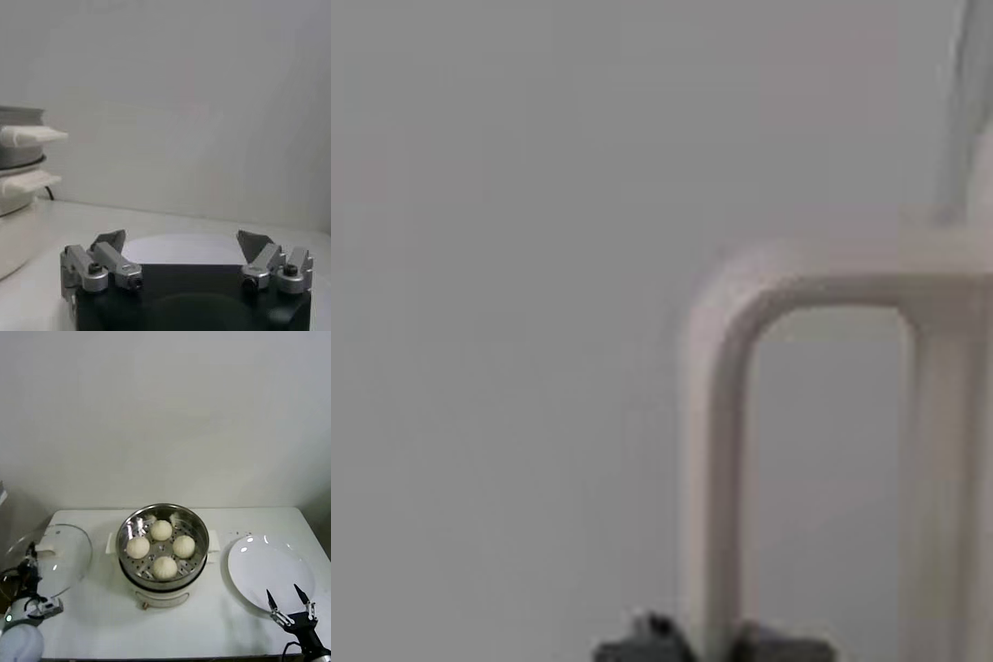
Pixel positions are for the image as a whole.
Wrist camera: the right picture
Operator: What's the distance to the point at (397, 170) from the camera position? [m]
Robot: 0.562 meters
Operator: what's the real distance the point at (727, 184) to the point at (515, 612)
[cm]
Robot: 22.3 centimeters
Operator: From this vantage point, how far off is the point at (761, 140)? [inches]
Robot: 21.9 inches
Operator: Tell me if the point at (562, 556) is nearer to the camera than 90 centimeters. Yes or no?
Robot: yes
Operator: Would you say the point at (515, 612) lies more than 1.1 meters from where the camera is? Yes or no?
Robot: no
